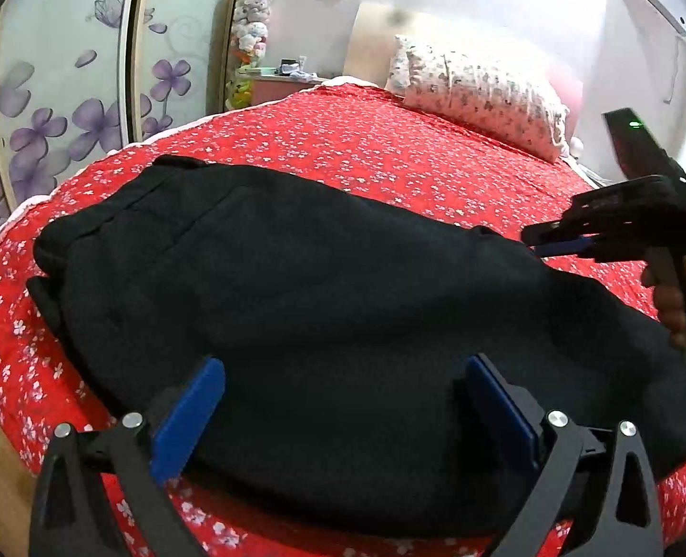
### Which sits in front relative to the camera, the bed near (x=395, y=147) or point (x=343, y=110)? Reply in plain English.
The bed near (x=395, y=147) is the nearer one.

### Is point (x=202, y=446) more remote from the camera than the floral pillow near (x=481, y=90)? (yes/no)
No.

### Does point (x=222, y=136) lie farther from the camera than point (x=440, y=215)? (yes/no)
Yes.

### Quick one: depth of point (x=445, y=61) (centimetres)? Reply in plain English.
Around 87.8 cm.

